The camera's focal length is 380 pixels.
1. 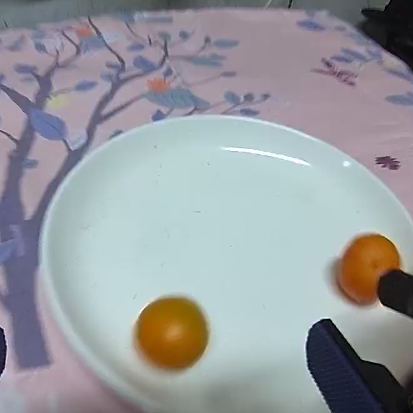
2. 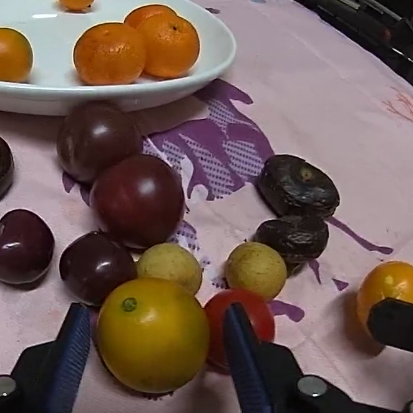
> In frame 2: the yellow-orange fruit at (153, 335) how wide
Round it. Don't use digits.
four centimetres
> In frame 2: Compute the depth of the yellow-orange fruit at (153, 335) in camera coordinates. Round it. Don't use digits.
eleven centimetres
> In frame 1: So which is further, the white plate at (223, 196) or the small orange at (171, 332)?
the white plate
